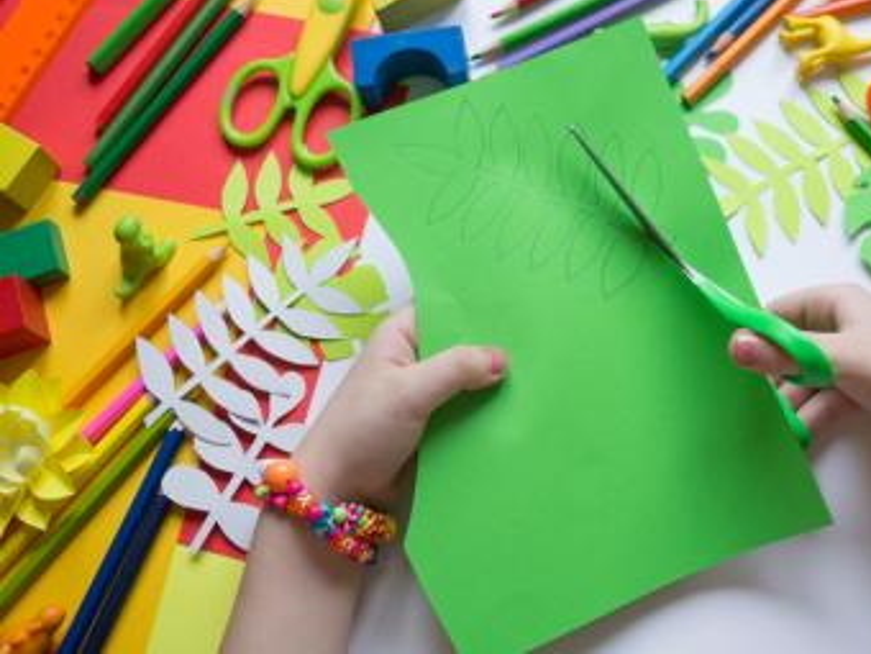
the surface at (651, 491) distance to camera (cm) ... 63.0
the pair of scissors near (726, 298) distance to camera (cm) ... 61.2
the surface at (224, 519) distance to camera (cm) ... 64.6
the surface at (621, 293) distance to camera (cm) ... 64.5
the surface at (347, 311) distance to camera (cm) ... 67.7
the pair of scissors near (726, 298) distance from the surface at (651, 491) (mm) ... 88
